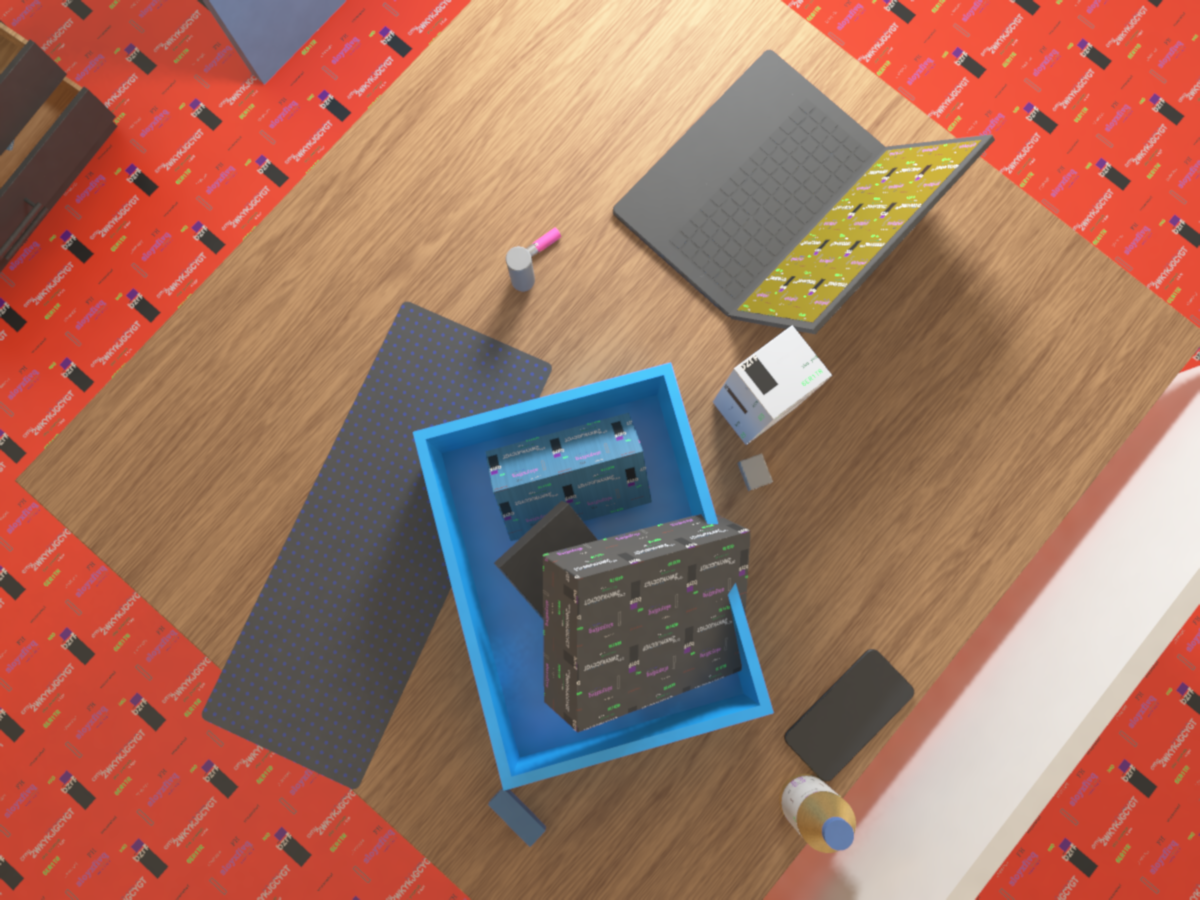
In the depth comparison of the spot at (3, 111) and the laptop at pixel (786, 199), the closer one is the laptop at pixel (786, 199).
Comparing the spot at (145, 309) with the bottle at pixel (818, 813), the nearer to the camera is the bottle at pixel (818, 813).
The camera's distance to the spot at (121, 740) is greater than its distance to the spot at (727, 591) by 35.1 inches.
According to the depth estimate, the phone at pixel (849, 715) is 45.6 inches from the camera.
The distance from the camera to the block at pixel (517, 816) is 44.3 inches.
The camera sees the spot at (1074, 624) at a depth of 42.2 inches.
